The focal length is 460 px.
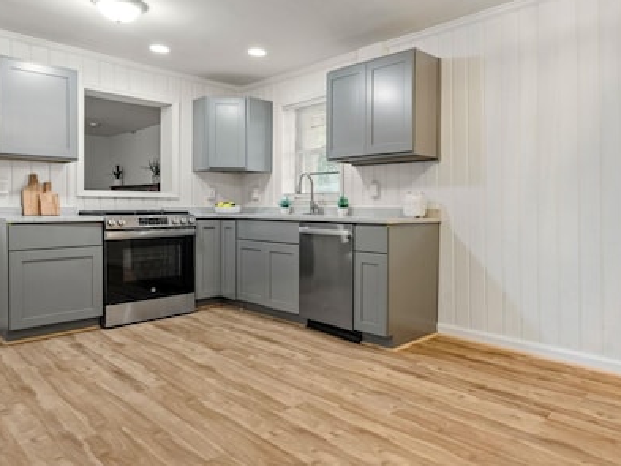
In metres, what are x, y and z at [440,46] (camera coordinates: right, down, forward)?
(1.02, -1.47, 3.45)

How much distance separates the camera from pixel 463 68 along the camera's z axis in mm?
3285

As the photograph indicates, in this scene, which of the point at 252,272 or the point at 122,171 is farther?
the point at 122,171

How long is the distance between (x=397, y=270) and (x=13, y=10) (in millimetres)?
3317

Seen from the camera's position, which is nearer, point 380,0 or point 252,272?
point 380,0

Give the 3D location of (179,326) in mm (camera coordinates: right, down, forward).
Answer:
(-1031, 741, 4016)

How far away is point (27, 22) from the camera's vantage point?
3790 mm

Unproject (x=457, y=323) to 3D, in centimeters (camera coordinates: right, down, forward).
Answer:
(111, 67, 342)

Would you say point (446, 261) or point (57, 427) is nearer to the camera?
point (57, 427)

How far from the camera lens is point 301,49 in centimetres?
413

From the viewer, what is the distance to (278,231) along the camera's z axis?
406 cm

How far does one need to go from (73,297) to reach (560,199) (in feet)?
11.8

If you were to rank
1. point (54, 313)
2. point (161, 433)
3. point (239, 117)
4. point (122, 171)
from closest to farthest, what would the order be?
1. point (161, 433)
2. point (54, 313)
3. point (239, 117)
4. point (122, 171)

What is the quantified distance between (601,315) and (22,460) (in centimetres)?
291

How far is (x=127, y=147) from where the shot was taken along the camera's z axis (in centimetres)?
945

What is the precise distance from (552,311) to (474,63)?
5.99 ft

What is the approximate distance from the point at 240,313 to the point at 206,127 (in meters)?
1.96

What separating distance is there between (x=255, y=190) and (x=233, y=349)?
99.0 inches

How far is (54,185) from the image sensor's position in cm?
433

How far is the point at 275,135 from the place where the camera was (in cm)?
511

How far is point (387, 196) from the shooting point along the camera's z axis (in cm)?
391

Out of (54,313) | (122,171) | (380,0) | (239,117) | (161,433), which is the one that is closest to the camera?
(161,433)

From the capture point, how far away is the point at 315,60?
4.46 meters
